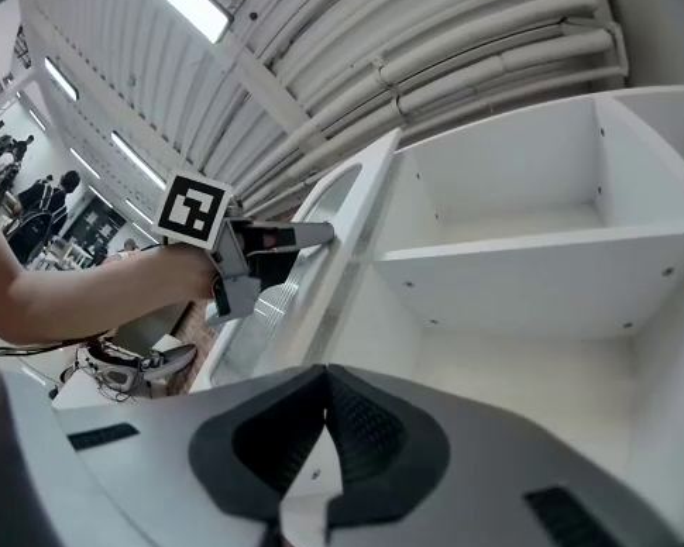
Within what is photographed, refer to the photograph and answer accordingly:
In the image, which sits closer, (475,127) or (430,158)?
(475,127)

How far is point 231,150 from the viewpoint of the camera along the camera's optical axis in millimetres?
1872

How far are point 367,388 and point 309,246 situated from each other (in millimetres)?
175

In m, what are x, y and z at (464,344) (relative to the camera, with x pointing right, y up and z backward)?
(0.224, -0.131, -0.356)

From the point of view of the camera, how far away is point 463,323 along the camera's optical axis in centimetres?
32.7

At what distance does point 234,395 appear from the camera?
67 mm

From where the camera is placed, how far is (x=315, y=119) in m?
0.99

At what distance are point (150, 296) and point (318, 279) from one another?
0.18 metres

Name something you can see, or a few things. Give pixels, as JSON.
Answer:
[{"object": "shelves", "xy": [533, 254]}]

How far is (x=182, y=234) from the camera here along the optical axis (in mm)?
157

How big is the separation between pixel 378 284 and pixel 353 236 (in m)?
0.08

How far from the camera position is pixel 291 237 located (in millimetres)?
216

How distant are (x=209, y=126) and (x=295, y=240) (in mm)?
2409

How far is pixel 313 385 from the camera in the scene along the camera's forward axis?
0.297ft

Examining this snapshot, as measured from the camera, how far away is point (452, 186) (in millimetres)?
442

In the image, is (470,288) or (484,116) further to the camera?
(484,116)

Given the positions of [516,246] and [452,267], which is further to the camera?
[452,267]

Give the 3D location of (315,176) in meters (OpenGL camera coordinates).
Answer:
(-0.178, 0.661, -1.360)
